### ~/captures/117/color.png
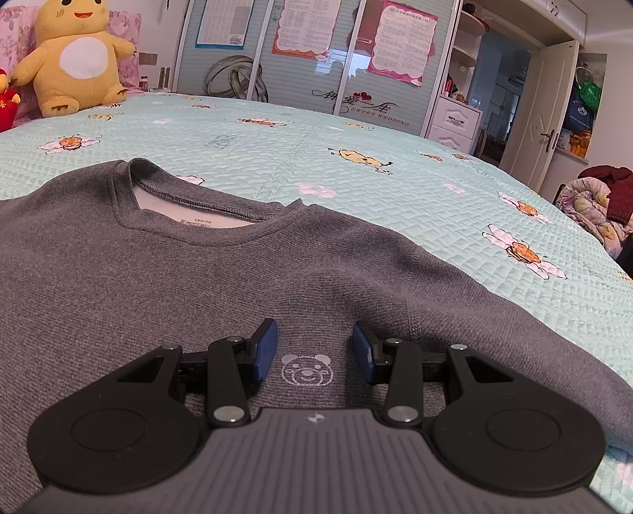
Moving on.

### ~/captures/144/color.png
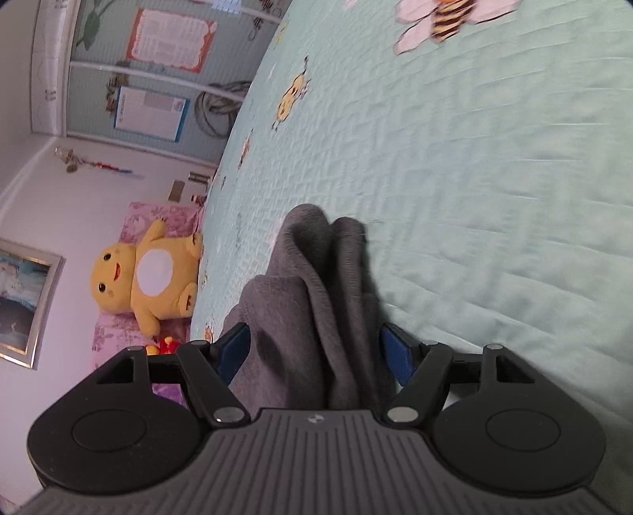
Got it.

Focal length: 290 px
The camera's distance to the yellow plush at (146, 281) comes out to 1151 millimeters.
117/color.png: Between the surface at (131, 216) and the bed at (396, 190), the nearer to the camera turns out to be the surface at (131, 216).
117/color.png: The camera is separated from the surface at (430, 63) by 1676 millimeters.
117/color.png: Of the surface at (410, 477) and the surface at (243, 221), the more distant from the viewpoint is the surface at (243, 221).
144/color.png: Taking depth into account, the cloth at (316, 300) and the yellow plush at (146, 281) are 1286 millimeters apart.
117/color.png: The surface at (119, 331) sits 106 millimeters from the camera.
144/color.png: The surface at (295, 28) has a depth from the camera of 522 millimeters.
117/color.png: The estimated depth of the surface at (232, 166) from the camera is 365 millimeters.
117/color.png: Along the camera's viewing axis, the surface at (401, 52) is 1667 millimeters out.
